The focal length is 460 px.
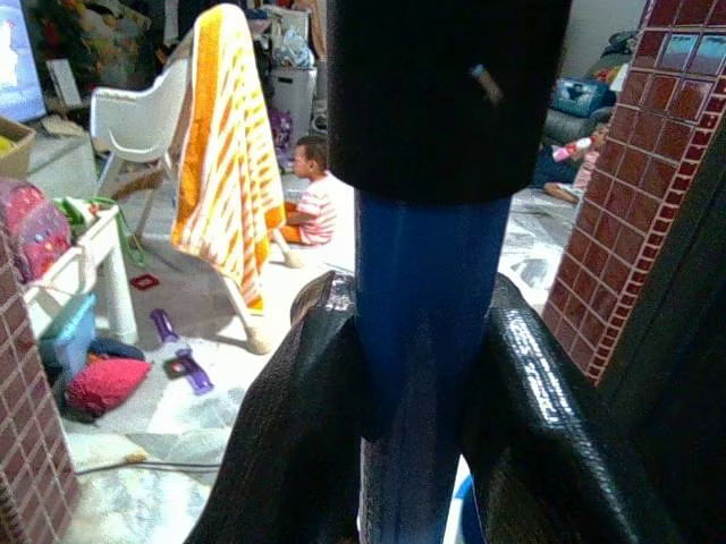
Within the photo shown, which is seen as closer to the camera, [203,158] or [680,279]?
[680,279]

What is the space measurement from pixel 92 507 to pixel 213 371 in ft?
1.382

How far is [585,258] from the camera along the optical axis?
0.756 meters

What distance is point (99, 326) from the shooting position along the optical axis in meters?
1.297

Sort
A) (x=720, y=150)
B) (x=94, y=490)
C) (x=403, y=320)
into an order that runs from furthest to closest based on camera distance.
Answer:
(x=94, y=490), (x=720, y=150), (x=403, y=320)

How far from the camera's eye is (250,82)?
1272mm

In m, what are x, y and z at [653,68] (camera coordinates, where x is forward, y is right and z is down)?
(0.628, 0.400, -0.272)

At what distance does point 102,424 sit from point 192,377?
229 millimetres

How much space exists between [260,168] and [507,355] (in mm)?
1380

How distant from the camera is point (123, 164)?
49.49 inches

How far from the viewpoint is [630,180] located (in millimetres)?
663

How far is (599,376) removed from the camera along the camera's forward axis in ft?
2.419

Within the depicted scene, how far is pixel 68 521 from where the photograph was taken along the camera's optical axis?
34.65 inches

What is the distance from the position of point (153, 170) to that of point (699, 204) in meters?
1.511

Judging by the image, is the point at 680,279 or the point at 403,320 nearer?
the point at 403,320

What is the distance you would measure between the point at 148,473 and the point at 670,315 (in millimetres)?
1037

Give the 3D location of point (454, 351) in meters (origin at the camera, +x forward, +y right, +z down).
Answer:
(0.067, 0.013, 0.012)

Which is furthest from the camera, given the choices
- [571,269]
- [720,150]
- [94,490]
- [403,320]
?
[94,490]

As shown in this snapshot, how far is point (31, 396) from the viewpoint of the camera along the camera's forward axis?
2.449 feet

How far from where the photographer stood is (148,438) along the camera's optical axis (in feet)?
3.463

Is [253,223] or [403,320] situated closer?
[403,320]

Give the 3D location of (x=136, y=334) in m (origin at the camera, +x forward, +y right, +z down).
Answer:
(1.325, -0.654, 0.198)

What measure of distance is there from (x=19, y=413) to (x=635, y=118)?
102.8 centimetres
